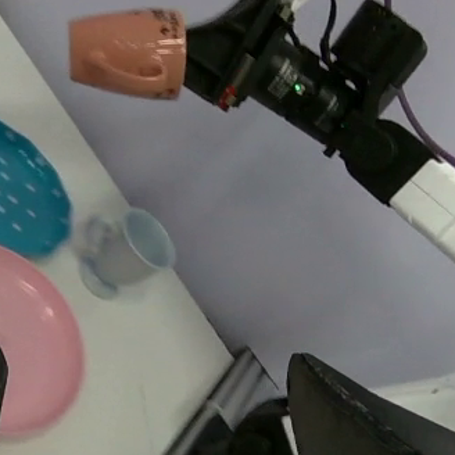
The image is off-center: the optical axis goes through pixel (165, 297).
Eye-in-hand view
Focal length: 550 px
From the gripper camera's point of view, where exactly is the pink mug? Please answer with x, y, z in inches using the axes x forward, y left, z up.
(16.2, 1.3, 7.4)
